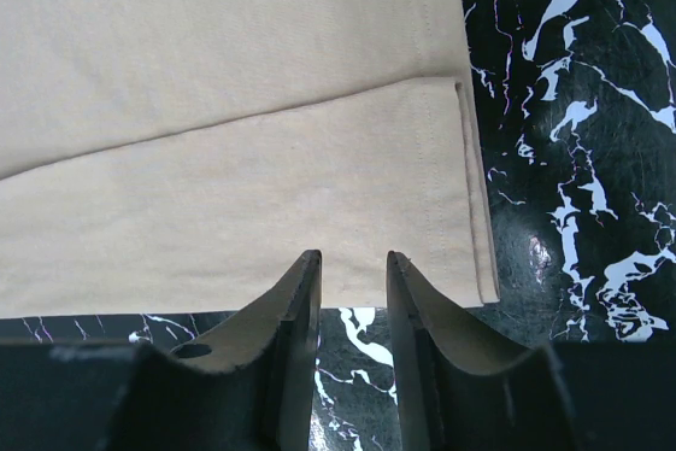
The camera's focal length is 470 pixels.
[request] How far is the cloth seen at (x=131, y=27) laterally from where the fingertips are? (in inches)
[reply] 4.6 inches left.
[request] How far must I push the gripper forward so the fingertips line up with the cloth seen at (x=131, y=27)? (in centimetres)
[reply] 14.9 centimetres.
